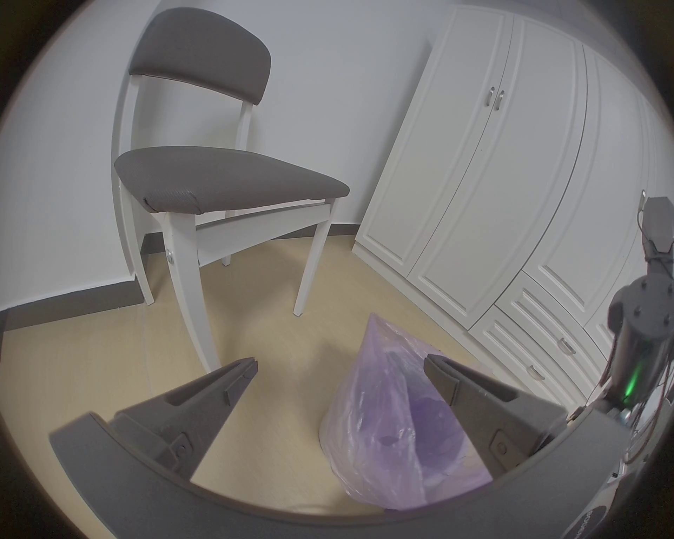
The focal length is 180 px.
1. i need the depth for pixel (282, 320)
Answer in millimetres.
568
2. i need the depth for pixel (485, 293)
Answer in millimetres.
642
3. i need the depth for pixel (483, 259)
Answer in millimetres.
632
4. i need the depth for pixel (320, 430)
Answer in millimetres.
330
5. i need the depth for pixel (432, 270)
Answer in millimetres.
806
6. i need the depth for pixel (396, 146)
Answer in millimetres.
805
